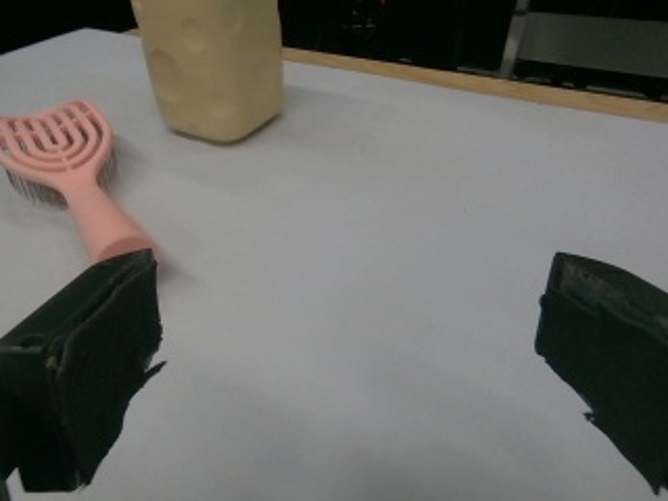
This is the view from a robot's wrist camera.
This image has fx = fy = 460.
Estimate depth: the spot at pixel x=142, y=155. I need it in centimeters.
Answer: 33.2
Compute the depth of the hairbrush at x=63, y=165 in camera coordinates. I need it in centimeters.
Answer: 26.7
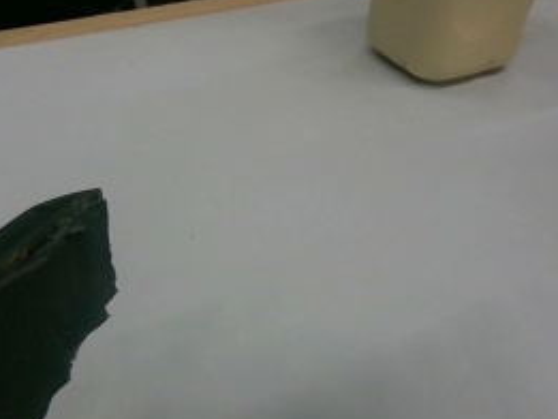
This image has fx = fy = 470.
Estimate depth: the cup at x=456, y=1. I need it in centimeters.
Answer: 25.0
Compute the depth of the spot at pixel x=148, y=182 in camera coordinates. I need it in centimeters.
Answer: 22.9
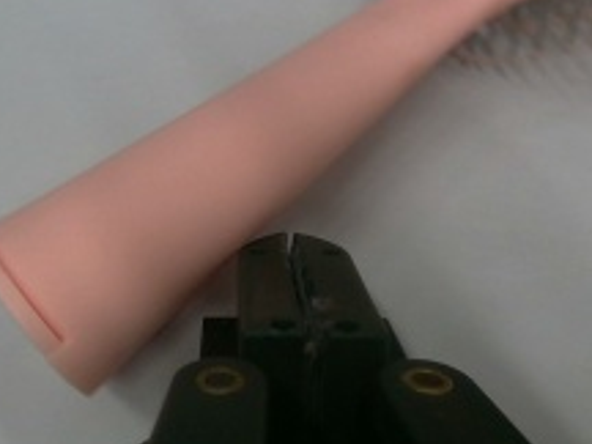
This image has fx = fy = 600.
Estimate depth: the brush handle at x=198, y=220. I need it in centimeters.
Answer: 10.1
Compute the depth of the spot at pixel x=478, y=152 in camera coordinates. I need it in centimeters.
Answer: 13.1
